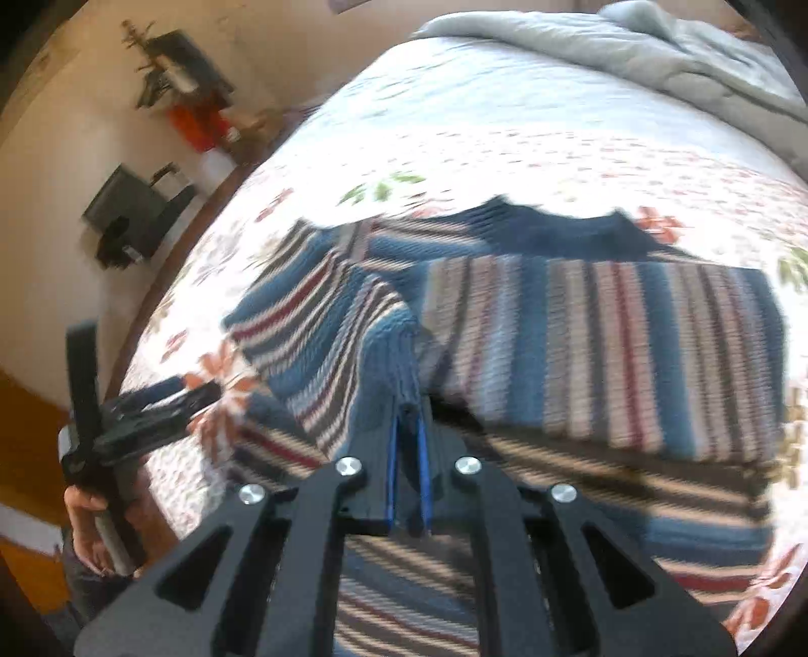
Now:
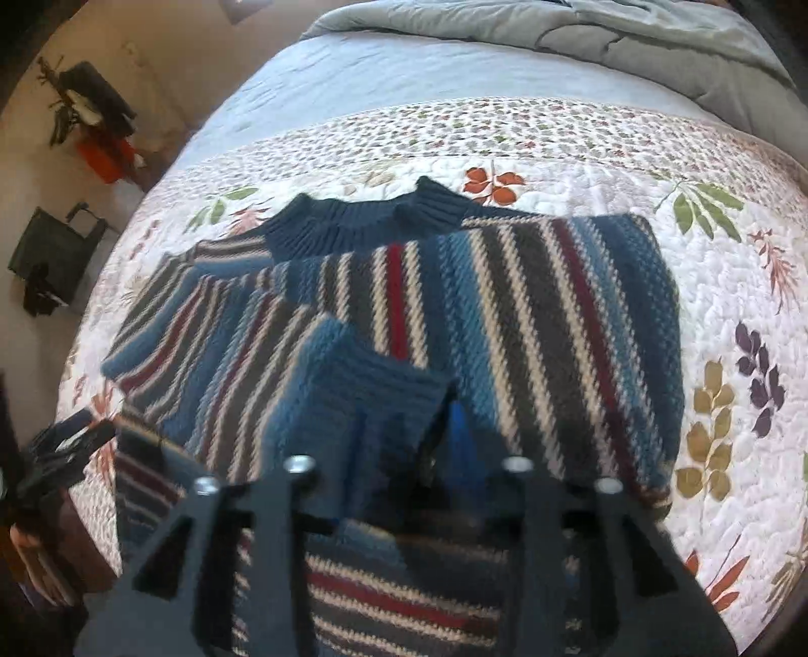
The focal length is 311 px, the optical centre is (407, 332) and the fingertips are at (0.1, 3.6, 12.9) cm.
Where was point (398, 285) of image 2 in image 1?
[621, 296]
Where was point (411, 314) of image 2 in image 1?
[633, 321]
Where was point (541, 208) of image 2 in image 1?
[695, 252]
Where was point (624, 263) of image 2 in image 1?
[761, 307]
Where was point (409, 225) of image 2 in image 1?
[614, 247]
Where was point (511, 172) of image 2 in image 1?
[670, 216]
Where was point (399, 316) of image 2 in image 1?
[624, 321]
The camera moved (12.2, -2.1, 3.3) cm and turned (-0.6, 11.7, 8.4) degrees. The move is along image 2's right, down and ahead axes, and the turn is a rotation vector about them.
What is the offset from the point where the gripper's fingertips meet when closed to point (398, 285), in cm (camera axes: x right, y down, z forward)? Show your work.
In image 1: (621, 296)
Lens distortion: too large to triangulate
Depth by eye ≈ 19.3 cm
Right of the camera = (x - centre x) · depth / focal length = (398 - 407) · 19.3 / 311 = -0.6 cm
Down from the camera = (y - centre y) · depth / focal length = (285 - 332) · 19.3 / 311 = -2.9 cm
From the fingertips = (right, down, depth) - fingertips = (-0.6, -2.9, 19.3) - (0.1, 3.6, 12.9) = (-0.7, -6.5, 6.4) cm
Between the fingers? no
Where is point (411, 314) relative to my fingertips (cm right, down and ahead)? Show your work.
In image 1: (633, 321)
Lens distortion: too large to triangulate
Depth by eye ≈ 18.4 cm
Right of the camera = (x - centre x) · depth / focal length = (411 - 407) · 18.4 / 311 = 0.2 cm
Down from the camera = (y - centre y) · depth / focal length = (314 - 332) · 18.4 / 311 = -1.1 cm
From the fingertips = (right, down, depth) - fingertips = (0.2, -1.1, 18.4) - (0.1, 3.6, 12.9) = (0.1, -4.7, 5.5) cm
Between the fingers? no
